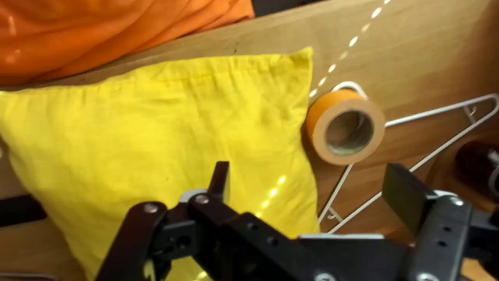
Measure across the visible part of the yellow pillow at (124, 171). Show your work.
Actual span ≈ 37.5 cm
Opposite edges: (27, 189), (300, 140)
Span in the image = sqrt((300 - 27)^2 + (189 - 140)^2) = 277 px
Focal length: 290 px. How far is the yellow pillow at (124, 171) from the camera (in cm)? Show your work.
Distance from the camera = focal length * actual span / span in the image = 290 * 37.5 / 277 = 39.3 cm
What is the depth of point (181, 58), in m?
0.431
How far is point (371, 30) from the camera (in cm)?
45.0
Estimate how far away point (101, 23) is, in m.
0.345
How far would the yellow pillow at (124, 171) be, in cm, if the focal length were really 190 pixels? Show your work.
Distance from the camera = focal length * actual span / span in the image = 190 * 37.5 / 277 = 25.7 cm
